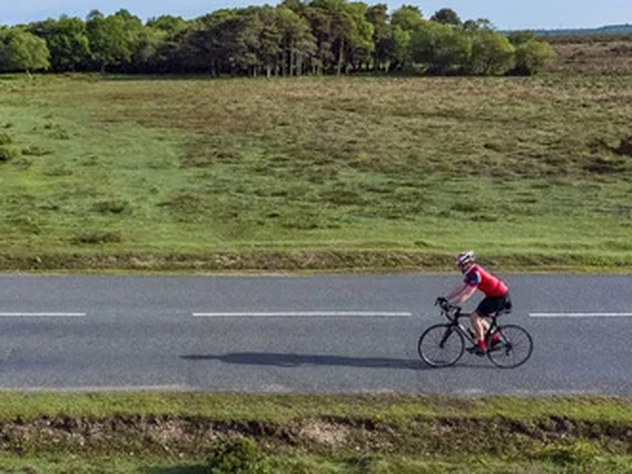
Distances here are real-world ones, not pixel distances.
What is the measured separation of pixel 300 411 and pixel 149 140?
36857 mm

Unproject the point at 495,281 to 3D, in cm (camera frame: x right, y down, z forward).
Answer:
(279, 70, 1257)

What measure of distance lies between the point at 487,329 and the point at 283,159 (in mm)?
27210

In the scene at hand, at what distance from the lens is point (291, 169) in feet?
120

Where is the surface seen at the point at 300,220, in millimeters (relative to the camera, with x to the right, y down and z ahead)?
(-509, -529, 25340)

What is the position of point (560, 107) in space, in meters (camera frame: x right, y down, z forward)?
(19.16, -10.19, 63.27)

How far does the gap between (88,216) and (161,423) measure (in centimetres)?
1642

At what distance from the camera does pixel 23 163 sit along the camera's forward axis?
36.3 meters

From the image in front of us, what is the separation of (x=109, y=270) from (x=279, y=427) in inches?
366

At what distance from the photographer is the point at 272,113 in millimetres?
60183

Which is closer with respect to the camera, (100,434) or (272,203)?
(100,434)

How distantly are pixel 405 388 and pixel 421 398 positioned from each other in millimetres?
387

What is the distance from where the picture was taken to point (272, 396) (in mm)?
11478

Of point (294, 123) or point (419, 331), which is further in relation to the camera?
point (294, 123)

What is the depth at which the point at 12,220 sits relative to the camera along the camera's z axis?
24.6m

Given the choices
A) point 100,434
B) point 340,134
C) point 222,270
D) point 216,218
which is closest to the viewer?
point 100,434

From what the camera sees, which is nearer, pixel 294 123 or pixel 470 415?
pixel 470 415

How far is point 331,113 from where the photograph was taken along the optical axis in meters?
60.3

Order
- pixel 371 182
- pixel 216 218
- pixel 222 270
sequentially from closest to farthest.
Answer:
1. pixel 222 270
2. pixel 216 218
3. pixel 371 182

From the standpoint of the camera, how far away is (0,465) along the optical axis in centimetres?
965

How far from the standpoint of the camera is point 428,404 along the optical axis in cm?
1143

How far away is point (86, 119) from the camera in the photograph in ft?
183

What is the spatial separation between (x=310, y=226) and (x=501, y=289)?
12469 millimetres
